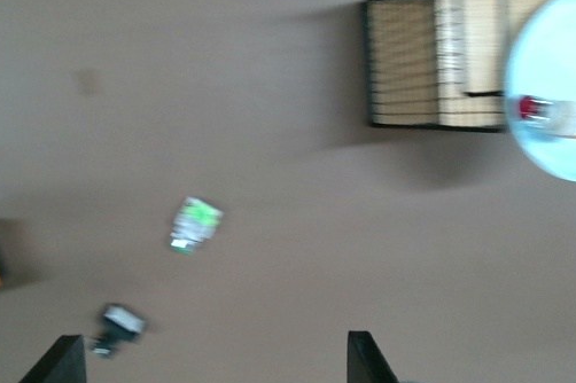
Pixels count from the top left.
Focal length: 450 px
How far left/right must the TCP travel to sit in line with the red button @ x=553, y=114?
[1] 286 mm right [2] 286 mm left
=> 1
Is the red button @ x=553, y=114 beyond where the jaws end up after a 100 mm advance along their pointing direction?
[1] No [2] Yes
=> 2
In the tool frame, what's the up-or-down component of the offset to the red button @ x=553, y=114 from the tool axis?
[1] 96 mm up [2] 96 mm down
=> 1
